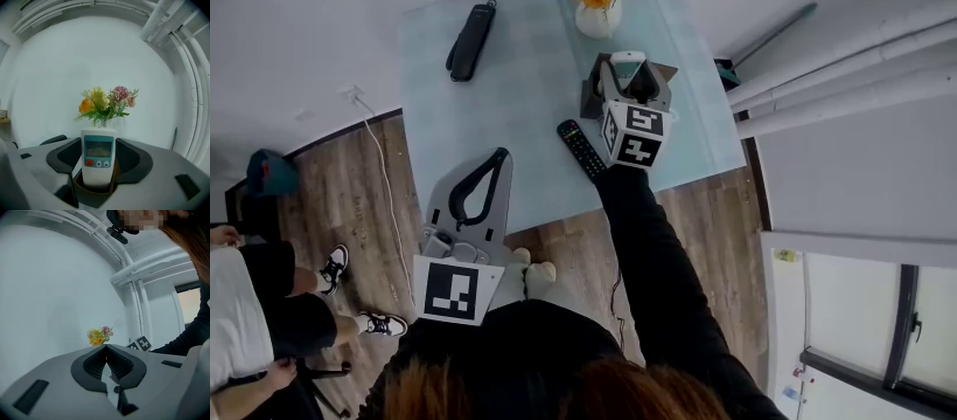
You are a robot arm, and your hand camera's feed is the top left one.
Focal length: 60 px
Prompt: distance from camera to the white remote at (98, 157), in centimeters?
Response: Around 7.3 centimeters

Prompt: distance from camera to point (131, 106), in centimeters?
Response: Around 22.9 centimeters

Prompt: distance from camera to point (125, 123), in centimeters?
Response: Around 48.3 centimeters

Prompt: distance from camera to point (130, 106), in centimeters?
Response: Around 22.3 centimeters

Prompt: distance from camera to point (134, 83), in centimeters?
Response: Around 50.5 centimeters

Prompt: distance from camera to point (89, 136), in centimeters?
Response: Around 7.8 centimeters

